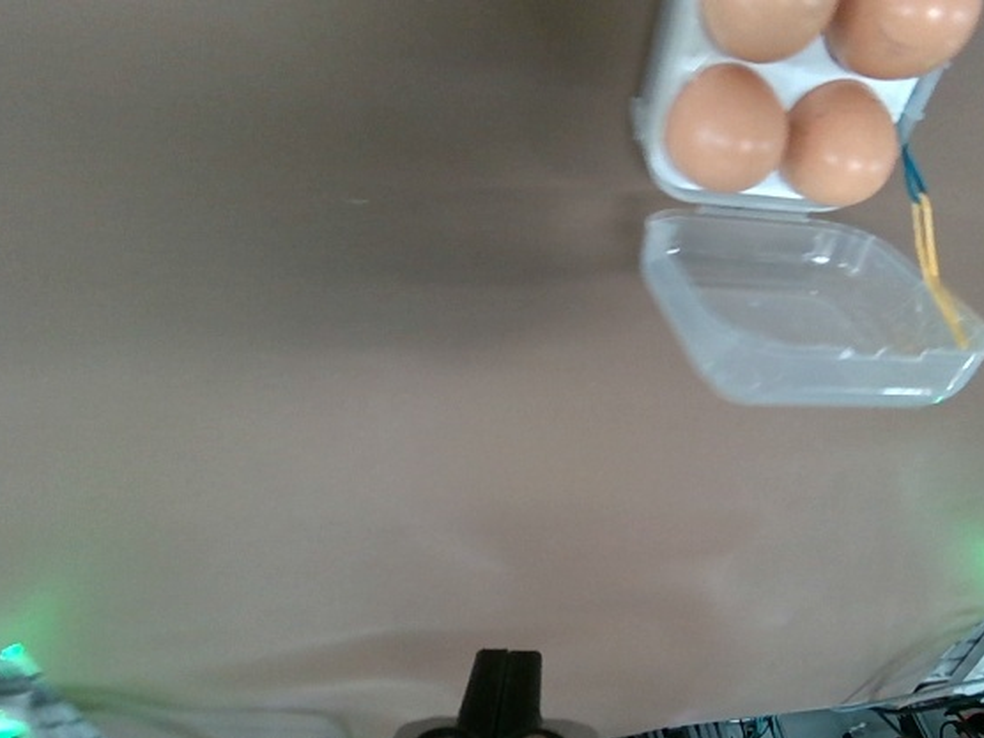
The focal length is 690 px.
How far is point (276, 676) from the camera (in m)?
0.554
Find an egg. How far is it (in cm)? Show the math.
Location: (887, 39)
Edge pixels: (827, 39), (968, 39)
Apparent span = 968 - 827 = 141 px
Real span ≈ 4.7 cm
Distance = focal length × real span / apparent span = 690 × 4.7 / 141 = 23.0 cm
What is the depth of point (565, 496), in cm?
44.4
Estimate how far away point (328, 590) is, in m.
0.475
